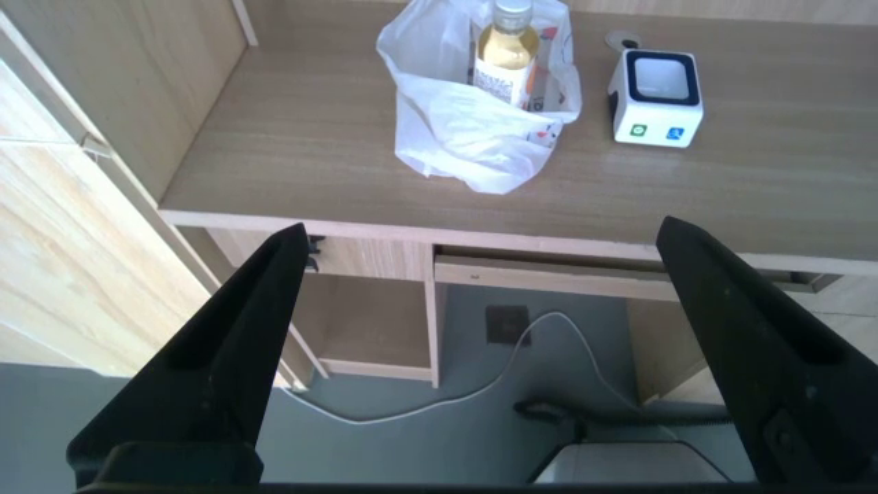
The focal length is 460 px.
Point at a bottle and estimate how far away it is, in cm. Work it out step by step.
Location: (504, 73)
Edges: (476, 47), (535, 55)
Apparent size = √((535 - 476)² + (55 - 47)²) = 60 px
Physical size ≈ 6.2 cm
Depth = focal length · physical size / apparent size = 460 · 6.2 / 60 = 47.5 cm
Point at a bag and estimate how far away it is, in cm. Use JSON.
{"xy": [480, 142], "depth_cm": 49.6}
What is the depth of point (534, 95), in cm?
63.5
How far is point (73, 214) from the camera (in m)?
0.53
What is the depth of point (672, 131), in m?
0.56
